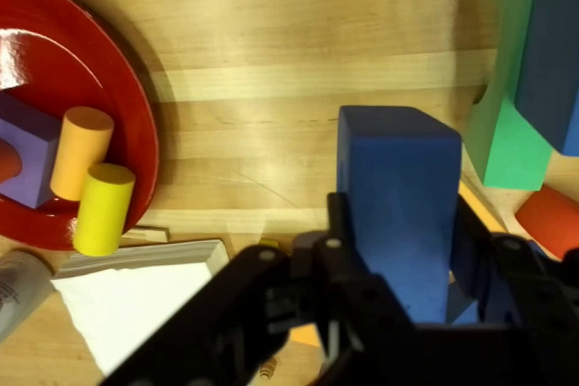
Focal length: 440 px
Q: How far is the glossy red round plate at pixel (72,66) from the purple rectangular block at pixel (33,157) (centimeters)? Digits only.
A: 8.3
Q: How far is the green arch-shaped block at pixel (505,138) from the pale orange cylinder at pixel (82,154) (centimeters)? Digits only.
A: 32.1
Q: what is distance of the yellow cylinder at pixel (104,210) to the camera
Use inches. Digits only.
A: 14.3
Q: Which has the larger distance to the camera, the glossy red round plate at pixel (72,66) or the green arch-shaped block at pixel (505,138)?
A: glossy red round plate
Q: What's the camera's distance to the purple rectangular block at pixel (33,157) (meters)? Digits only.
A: 0.368
